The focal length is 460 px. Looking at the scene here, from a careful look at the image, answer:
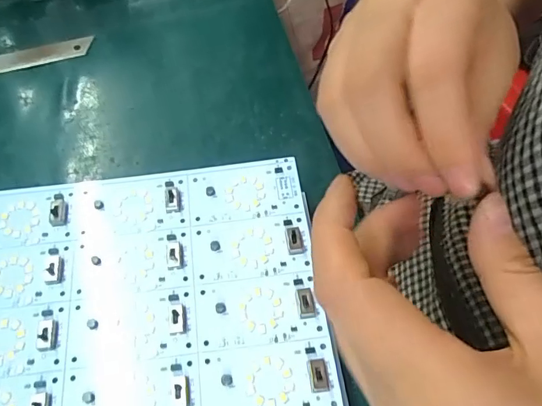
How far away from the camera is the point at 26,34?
1.125 feet

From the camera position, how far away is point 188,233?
0.234m

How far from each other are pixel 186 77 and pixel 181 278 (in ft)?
0.554

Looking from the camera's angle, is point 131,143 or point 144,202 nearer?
point 144,202

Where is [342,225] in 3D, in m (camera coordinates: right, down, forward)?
(0.021, 0.007, 0.135)

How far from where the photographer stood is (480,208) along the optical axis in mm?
151

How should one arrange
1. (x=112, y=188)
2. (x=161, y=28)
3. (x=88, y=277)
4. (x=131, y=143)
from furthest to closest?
(x=161, y=28), (x=131, y=143), (x=112, y=188), (x=88, y=277)

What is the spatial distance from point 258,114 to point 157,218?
116mm

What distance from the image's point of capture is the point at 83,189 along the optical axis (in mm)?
245

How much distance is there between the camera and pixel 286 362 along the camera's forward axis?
0.667 feet

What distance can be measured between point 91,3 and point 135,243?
0.776 feet

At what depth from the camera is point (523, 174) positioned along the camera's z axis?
19.1 cm

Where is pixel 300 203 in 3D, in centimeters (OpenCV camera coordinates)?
(1.5, 0.0, 24.2)

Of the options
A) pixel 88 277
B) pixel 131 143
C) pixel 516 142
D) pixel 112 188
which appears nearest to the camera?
pixel 516 142

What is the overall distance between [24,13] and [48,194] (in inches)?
7.74

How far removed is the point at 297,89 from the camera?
32.2cm

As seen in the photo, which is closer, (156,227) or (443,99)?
(443,99)

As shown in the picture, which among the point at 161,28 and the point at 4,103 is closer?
the point at 4,103

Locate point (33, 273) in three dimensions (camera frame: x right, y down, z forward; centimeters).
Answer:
(-11.9, 3.5, 22.1)

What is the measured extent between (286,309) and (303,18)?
646 mm

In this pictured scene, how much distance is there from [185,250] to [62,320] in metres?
0.066

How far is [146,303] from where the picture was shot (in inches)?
8.52

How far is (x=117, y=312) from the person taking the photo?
0.214m
